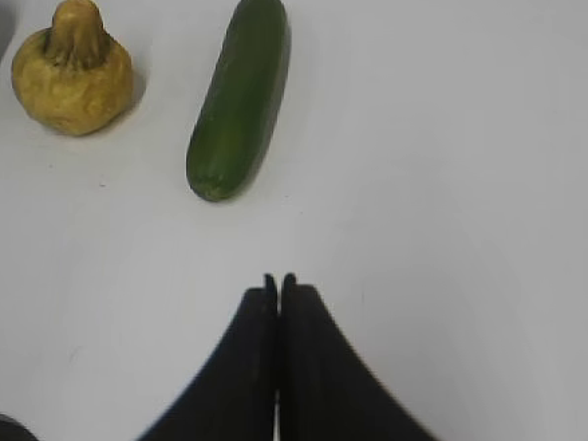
Do you have the cucumber in sight?
=> Yes.
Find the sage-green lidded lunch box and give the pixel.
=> Not visible.
Would you say pixel [245, 79] is behind pixel [352, 27], depth-wise, from the camera's view?
=> No.
